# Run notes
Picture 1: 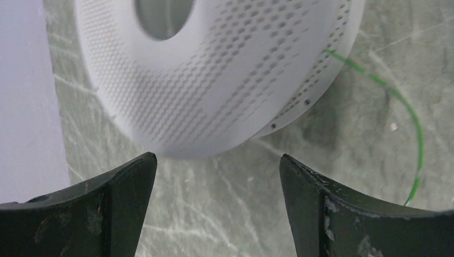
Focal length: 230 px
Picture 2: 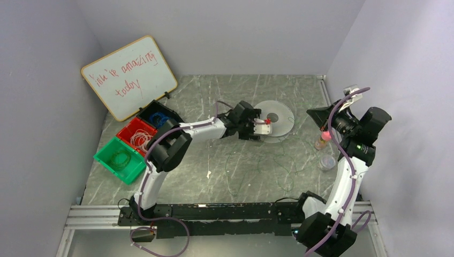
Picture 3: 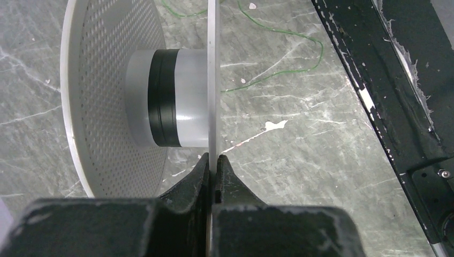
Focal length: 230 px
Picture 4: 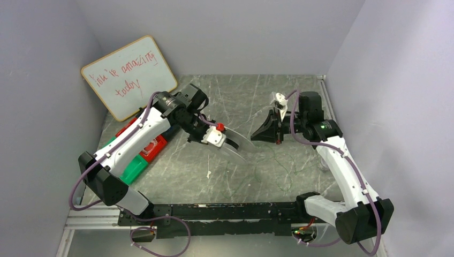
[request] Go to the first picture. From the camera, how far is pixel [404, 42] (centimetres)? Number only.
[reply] 12.6
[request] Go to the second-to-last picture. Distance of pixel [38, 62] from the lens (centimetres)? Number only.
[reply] 41.9
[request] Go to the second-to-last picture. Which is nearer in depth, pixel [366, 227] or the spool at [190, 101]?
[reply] spool at [190, 101]
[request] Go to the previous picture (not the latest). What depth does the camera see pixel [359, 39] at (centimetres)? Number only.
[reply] 31.2
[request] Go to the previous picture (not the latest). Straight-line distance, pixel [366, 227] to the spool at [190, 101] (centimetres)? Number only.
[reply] 35.3
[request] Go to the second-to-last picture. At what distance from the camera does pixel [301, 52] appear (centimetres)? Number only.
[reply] 33.1
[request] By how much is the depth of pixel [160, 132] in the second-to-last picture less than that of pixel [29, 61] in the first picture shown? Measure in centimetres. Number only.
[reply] 18.7
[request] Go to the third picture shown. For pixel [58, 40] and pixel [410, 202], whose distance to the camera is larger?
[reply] pixel [58, 40]
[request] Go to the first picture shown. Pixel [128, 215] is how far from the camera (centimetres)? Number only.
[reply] 10.8
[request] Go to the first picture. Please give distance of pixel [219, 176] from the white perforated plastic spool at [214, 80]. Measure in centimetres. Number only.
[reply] 11.5
